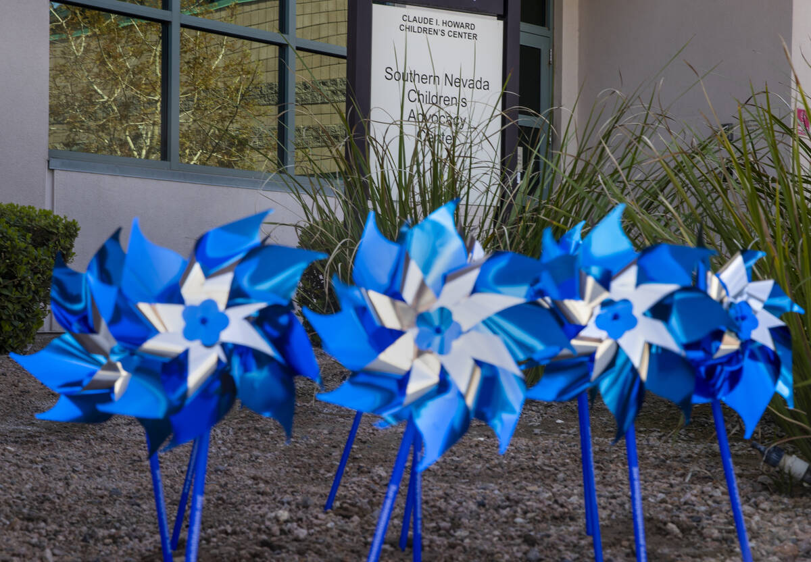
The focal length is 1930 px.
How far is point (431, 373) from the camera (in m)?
1.239
